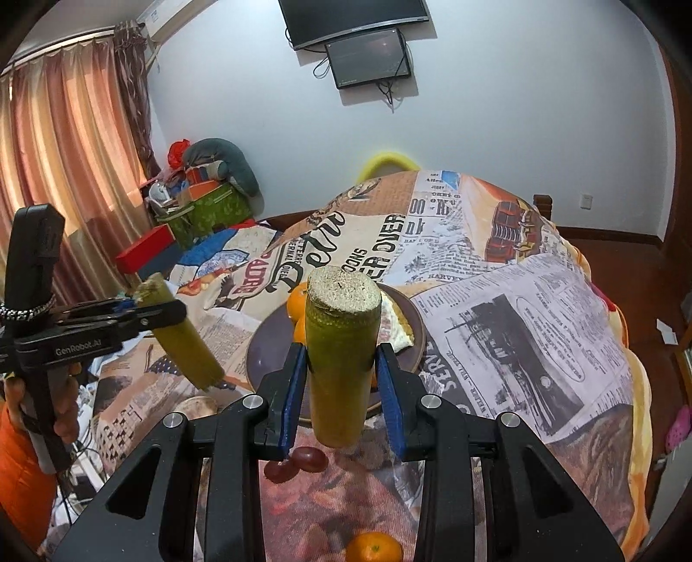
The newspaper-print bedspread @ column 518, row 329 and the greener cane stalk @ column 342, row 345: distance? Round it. 0.24 meters
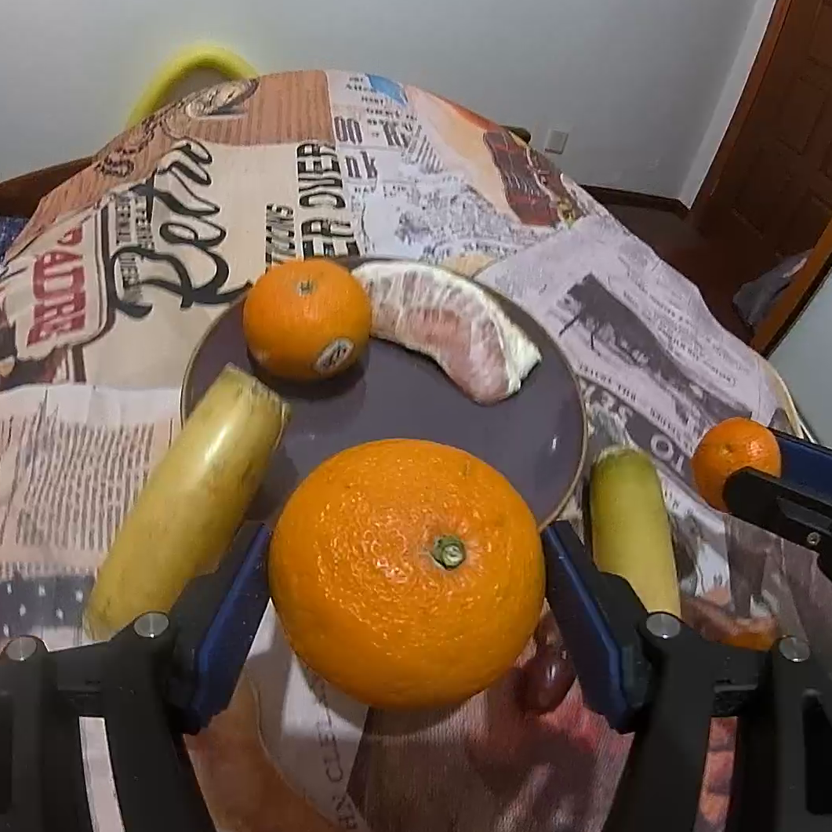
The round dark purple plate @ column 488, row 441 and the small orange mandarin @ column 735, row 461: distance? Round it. 0.12 meters
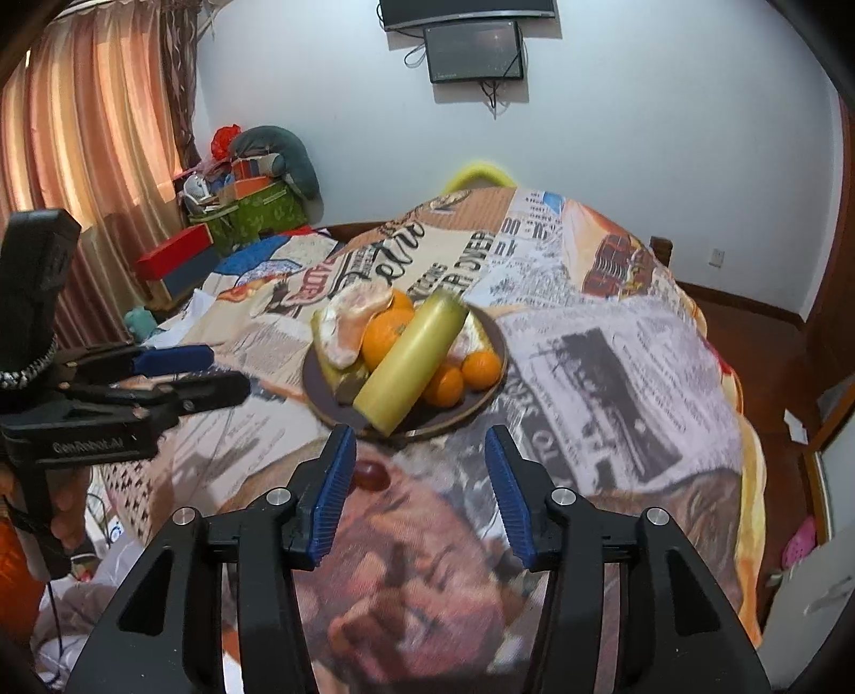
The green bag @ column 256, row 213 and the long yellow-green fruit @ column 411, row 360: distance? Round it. 1.56 meters
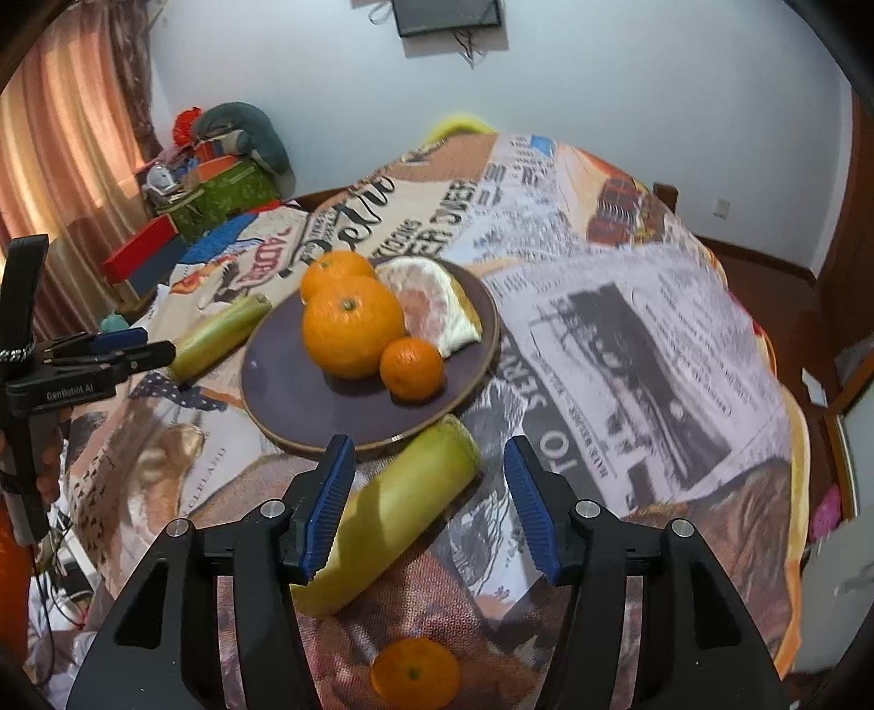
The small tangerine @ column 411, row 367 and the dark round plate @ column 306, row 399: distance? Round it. 0.08 meters
